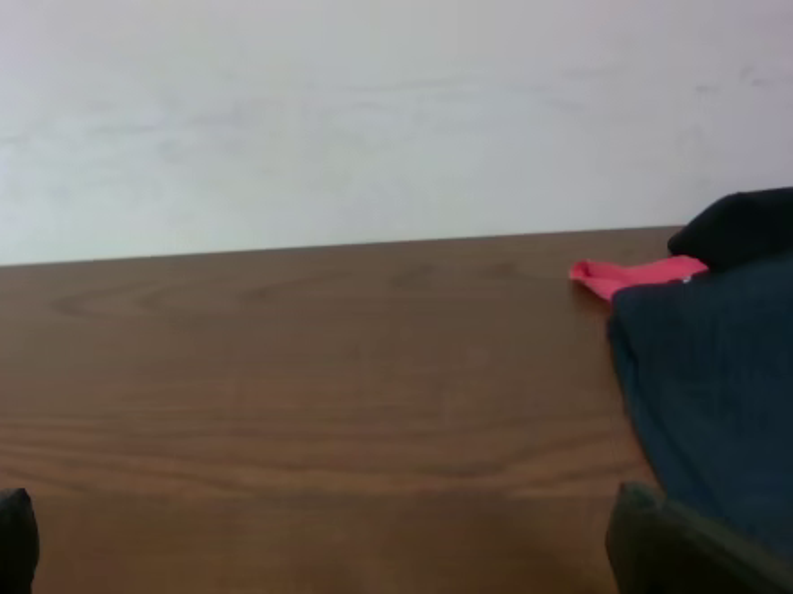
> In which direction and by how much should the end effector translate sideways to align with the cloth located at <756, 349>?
The lateral offset of the cloth located at <756, 349> from the gripper fingertips is 26.6 cm right.
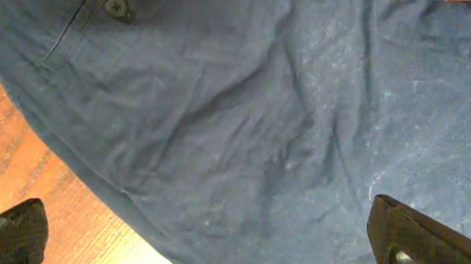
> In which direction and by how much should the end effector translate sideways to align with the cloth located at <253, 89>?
The lateral offset of the cloth located at <253, 89> from the gripper fingertips is 3.6 cm right.
